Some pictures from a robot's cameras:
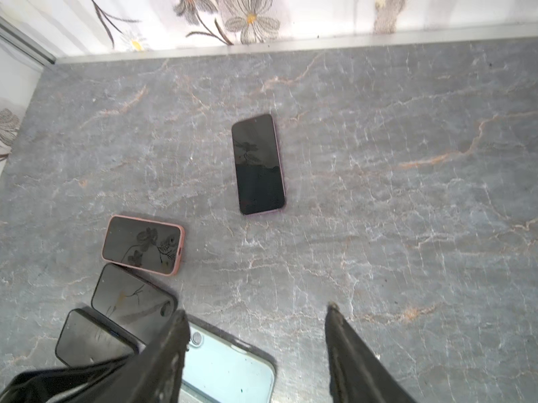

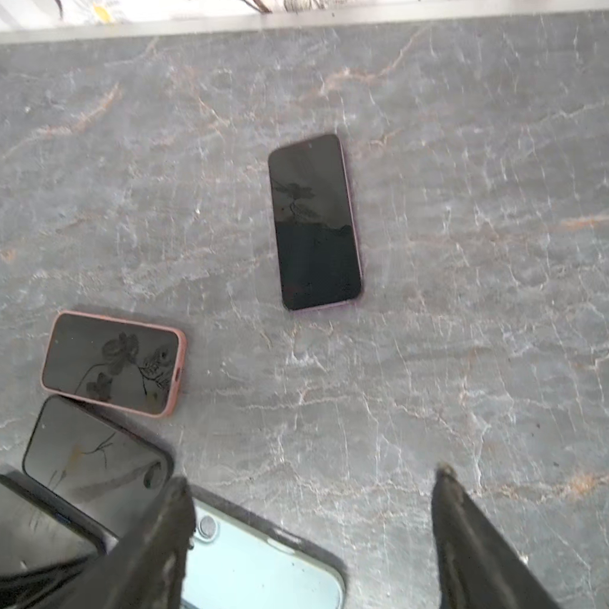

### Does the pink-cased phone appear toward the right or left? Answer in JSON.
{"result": "left"}

